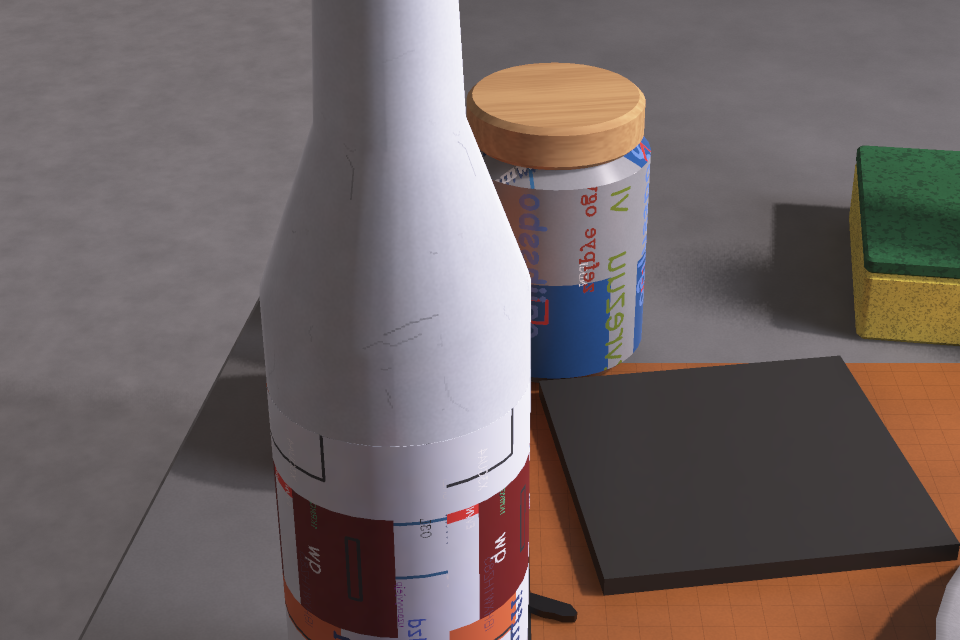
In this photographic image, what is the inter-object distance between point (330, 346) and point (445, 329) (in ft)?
0.079

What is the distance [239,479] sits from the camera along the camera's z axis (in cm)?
53.6

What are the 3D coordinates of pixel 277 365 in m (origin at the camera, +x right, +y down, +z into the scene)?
(-0.044, 0.010, 0.357)

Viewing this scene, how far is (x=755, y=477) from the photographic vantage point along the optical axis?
1.713 ft

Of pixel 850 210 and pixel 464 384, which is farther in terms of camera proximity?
pixel 850 210

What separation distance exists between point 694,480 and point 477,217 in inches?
8.00

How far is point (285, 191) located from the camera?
266.2 centimetres

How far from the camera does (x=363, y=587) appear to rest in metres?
0.372

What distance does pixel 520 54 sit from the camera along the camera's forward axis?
2.815 feet

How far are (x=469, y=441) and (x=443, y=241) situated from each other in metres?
0.046

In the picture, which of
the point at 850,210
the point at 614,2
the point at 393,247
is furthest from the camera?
the point at 614,2

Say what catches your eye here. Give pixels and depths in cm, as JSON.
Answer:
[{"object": "jar", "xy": [571, 205], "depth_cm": 54.0}]

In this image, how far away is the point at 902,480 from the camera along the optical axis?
52.0cm

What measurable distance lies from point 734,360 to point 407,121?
294 millimetres

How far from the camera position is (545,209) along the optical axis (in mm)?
541

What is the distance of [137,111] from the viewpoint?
2946 millimetres

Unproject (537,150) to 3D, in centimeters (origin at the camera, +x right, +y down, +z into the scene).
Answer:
(1.9, -5.5, 53.3)

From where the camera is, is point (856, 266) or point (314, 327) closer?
point (314, 327)
